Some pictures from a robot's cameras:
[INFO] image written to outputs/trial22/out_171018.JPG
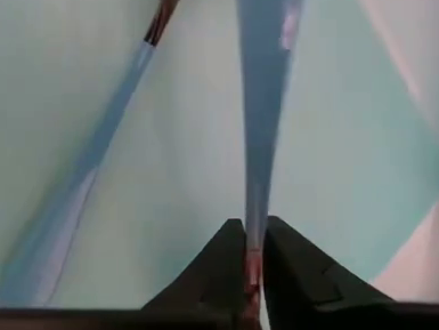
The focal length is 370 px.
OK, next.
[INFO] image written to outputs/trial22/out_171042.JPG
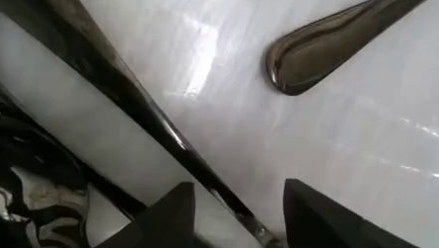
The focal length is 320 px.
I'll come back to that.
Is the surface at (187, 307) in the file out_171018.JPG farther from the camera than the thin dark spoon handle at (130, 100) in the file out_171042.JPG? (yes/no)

no

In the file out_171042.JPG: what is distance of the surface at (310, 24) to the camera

9.6 cm

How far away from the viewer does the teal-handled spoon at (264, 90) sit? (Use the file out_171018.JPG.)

14.0 cm

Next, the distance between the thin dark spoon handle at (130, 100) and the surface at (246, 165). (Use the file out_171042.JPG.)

4.0 cm

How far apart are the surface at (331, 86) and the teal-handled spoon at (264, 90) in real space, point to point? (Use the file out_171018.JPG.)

3.4 cm

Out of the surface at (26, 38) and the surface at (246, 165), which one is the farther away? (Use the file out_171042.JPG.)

the surface at (246, 165)

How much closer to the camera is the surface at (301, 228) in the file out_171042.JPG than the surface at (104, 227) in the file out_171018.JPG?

3.7 cm

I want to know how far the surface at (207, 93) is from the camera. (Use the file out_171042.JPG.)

9.0 cm

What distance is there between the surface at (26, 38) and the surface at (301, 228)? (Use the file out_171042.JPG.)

8.5 cm

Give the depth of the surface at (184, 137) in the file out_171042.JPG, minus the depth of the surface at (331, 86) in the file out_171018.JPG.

-6.6 cm

